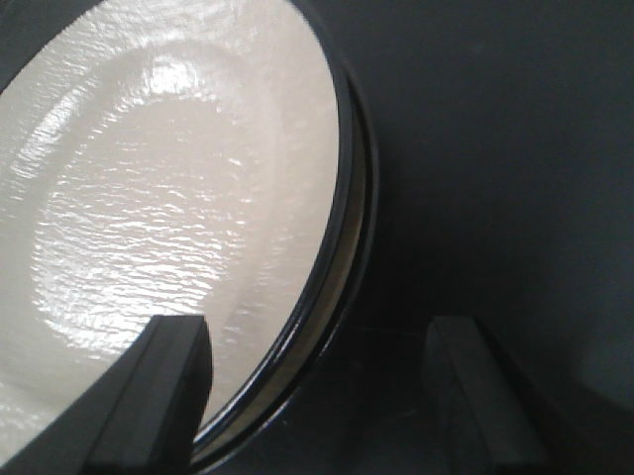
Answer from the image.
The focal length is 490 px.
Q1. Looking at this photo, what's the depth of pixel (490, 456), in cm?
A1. About 6.7 cm

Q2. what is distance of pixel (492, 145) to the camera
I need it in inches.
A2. About 8.2 in

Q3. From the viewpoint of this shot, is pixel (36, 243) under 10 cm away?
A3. No

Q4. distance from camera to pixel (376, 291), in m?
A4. About 0.193 m

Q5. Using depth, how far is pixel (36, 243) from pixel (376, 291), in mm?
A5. About 164 mm

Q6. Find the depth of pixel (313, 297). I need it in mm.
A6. About 137 mm

